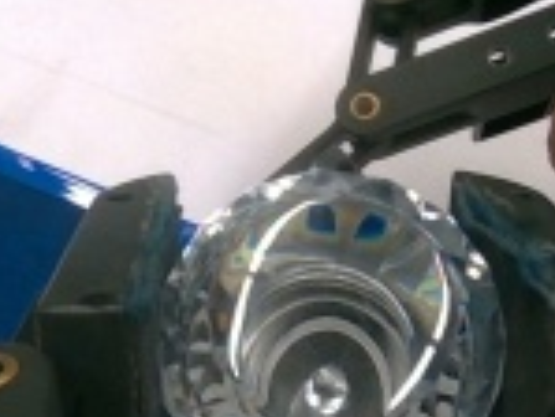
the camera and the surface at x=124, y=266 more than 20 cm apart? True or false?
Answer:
False.
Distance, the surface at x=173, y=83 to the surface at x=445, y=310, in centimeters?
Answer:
21.6
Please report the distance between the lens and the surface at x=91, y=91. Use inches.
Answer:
11.2
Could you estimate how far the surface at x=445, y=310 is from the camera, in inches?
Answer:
3.6
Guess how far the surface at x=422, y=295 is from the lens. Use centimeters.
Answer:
9.2
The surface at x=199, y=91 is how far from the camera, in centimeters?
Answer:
29.3
